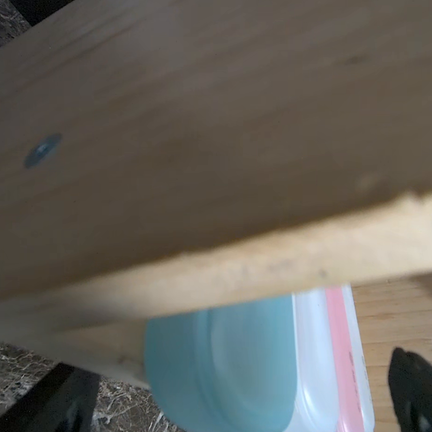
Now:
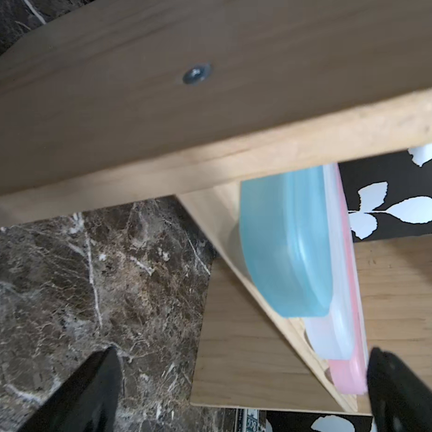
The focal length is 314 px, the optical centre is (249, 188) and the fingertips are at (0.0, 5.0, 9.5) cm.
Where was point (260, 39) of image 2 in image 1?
[127, 94]
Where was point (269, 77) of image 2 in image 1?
[108, 167]
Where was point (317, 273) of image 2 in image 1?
[253, 389]
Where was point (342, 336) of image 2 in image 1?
[317, 419]
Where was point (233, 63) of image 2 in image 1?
[86, 133]
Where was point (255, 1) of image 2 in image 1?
[146, 32]
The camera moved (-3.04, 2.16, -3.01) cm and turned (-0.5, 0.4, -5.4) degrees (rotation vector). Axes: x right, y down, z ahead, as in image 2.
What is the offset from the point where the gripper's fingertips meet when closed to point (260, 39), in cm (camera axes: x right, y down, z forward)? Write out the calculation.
Same point in image 1: (127, 94)
Lens distortion: small
With the camera's turn undone = (127, 94) rotated by (0.5, -0.4, 5.4) degrees = (134, 80)
Disparity in x = 134 - 260 = -126 px
Pixels from centre = 134 - 249 = -115 px
Depth = (focal length * move right - pixels from centre * move ahead) / disparity = (314 * (-3.04) - (-115) * (-3.01)) / (-126) = (-954.56 - 346.15) / (-126) = -1300.71 / (-126) = 10.3 cm
Right of the camera ~ 0.4 cm
Down from the camera ~ -4.6 cm
Offset = (right, down, depth) - fingertips = (0.4, -4.6, 10.3) - (0.0, 5.0, 9.5) = (0.4, -9.6, 0.8) cm
Is that point where the fingertips would close? no
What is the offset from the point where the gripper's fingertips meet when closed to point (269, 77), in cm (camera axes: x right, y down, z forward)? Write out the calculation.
Same point in image 1: (108, 167)
Lens distortion: small
With the camera's turn undone = (108, 167) rotated by (0.5, -0.4, 5.4) degrees = (108, 151)
Disparity in x = 108 - 269 = -161 px
Pixels from centre = 108 - 249 = -141 px
Depth = (focal length * move right - pixels from centre * move ahead) / disparity = (314 * (-3.04) - (-141) * (-3.01)) / (-161) = (-954.56 - 424.41) / (-161) = -1378.97 / (-161) = 8.6 cm
Right of the camera ~ 0.5 cm
Down from the camera ~ -2.8 cm
Offset = (right, down, depth) - fingertips = (0.5, -2.8, 8.6) - (0.0, 5.0, 9.5) = (0.5, -7.8, -0.9) cm
Is that point where the fingertips would close? no
